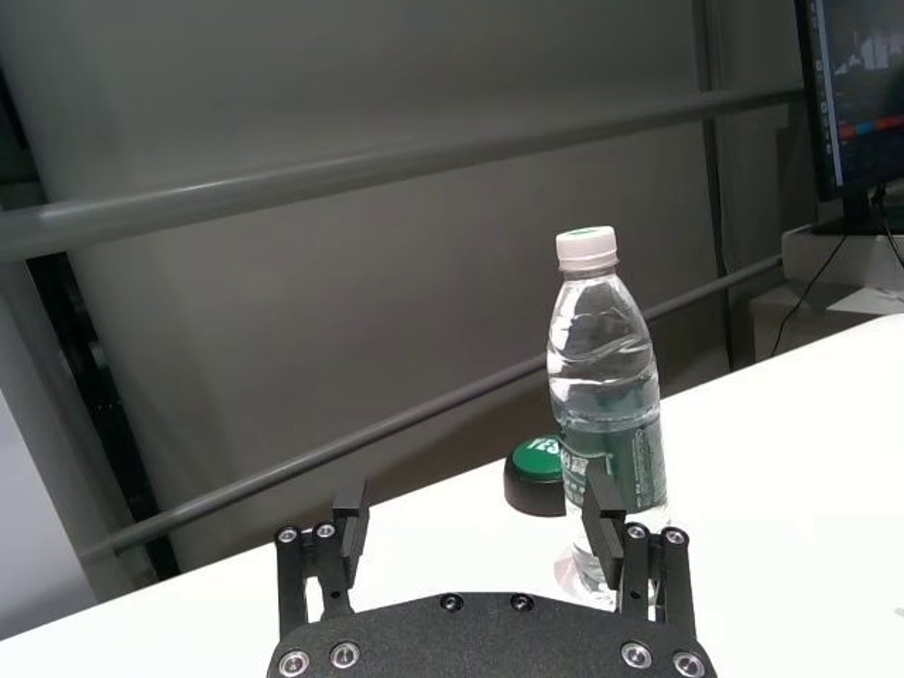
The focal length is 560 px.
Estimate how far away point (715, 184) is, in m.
1.34
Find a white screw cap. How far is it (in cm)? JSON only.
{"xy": [585, 247], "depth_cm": 29.1}
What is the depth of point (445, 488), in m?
0.51
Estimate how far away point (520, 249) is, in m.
1.08
